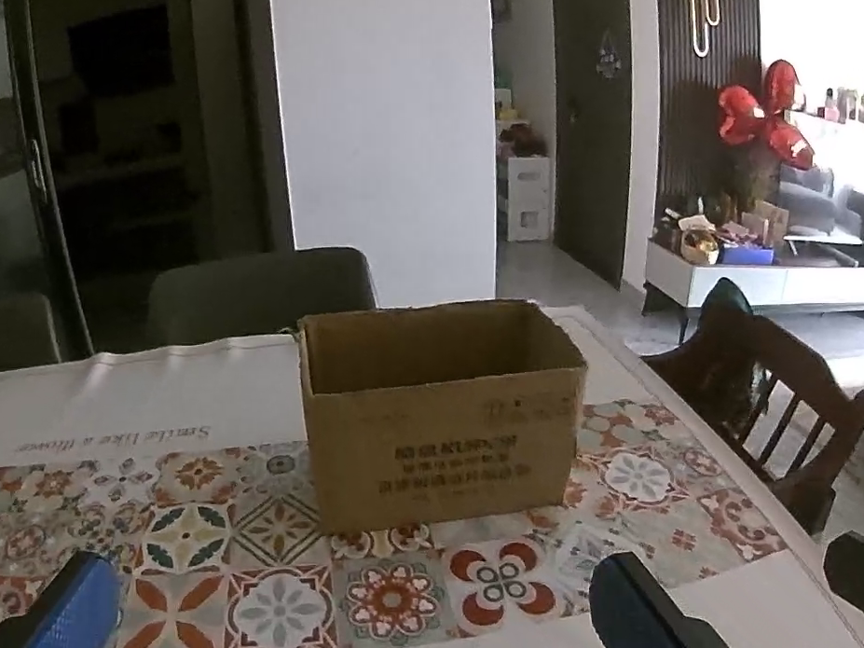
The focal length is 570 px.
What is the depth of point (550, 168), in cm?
338.1
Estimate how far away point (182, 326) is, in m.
0.879
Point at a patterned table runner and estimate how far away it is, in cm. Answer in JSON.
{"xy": [218, 549], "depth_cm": 49.1}
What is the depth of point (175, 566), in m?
0.476
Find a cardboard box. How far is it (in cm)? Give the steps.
Position in the image: (435, 414)
Opposite edges: (307, 426), (581, 402)
Apparent span = sqrt((581 - 307)**2 + (426 - 402)**2) = 275 px
True span ~ 22.1 cm
Depth = focal length * true span / apparent span = 570 * 22.1 / 275 = 45.8 cm
